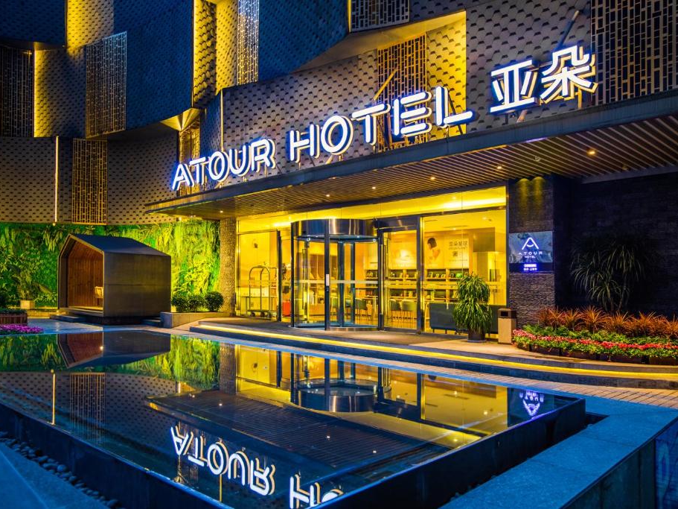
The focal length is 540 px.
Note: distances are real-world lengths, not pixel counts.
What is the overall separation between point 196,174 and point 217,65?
18.3 ft

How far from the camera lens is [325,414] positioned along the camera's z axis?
471 centimetres

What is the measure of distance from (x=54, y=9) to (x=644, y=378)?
2600 centimetres

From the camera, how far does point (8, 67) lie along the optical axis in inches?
924

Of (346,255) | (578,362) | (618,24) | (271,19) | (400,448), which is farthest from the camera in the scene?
(271,19)

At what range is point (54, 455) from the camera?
13.0 feet

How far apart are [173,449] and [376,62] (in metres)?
13.1

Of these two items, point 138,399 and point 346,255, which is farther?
point 346,255

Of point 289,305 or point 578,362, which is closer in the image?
point 578,362

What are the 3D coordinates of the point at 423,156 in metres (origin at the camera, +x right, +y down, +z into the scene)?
(1.57, -1.81, 10.08)

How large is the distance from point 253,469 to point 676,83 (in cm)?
1020

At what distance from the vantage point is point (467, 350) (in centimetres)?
993

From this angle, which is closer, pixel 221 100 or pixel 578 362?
pixel 578 362

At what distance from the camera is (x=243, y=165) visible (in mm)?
15743

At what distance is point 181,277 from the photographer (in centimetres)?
2125

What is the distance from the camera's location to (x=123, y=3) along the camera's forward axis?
76.1ft

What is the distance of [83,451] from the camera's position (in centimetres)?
361

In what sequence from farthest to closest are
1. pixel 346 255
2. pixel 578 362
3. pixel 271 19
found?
pixel 271 19 → pixel 346 255 → pixel 578 362

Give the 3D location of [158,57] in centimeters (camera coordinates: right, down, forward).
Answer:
(-735, -801, 2178)

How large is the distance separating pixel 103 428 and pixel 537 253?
9556 millimetres

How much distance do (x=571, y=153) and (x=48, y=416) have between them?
8.79 meters

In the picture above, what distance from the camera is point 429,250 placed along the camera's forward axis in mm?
13487

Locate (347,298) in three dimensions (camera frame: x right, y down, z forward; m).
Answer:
(0.24, 1.18, 14.50)
